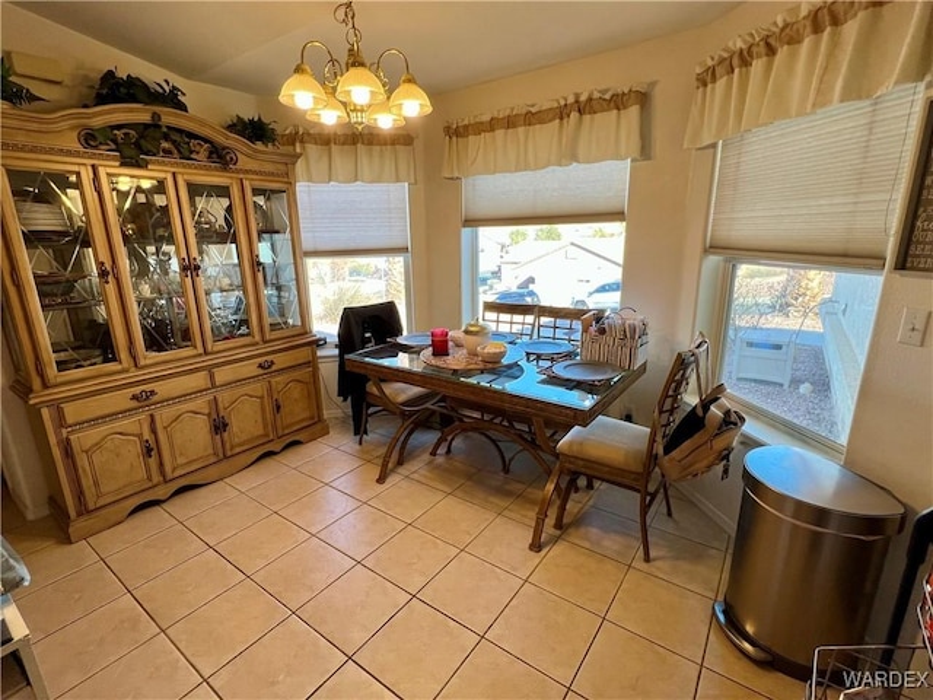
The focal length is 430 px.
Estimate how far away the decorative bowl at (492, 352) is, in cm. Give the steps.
Edges: (477, 351), (507, 351)
True span ~ 15.5 cm
Span in the image = 507 - 477 = 30 px
Distance from the camera = focal length * true span / span in the image = 430 * 15.5 / 30 = 222.2 cm
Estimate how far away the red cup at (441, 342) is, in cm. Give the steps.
Edges: (440, 328), (439, 356)
True span ~ 15.9 cm
Span in the image = sqrt((440 - 439)**2 + (356 - 328)**2) = 28 px
Distance from the camera = focal length * true span / span in the image = 430 * 15.9 / 28 = 244.2 cm
